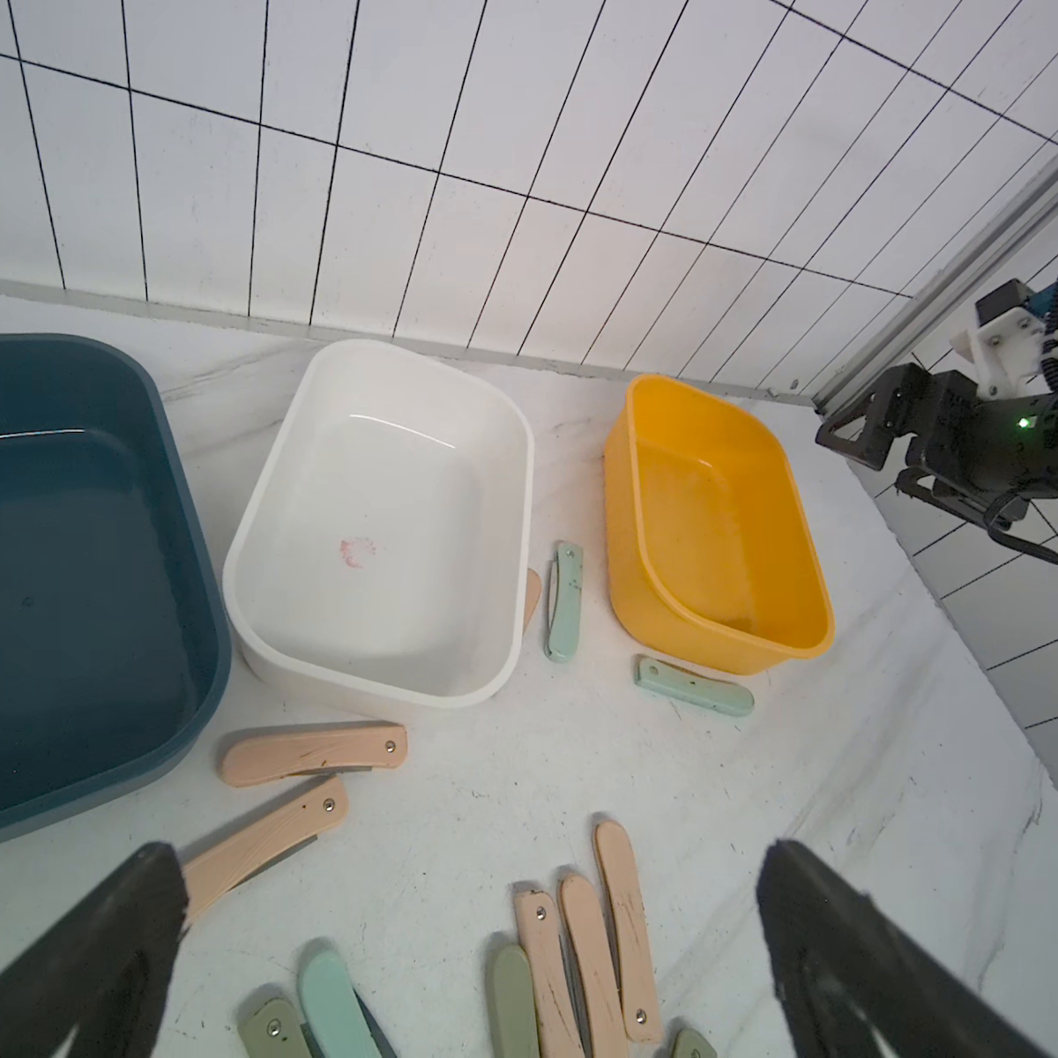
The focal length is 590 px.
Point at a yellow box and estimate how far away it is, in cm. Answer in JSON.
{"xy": [718, 592], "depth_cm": 49.9}
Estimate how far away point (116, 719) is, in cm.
30.0
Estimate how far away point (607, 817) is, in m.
0.364
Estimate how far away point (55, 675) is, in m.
0.301
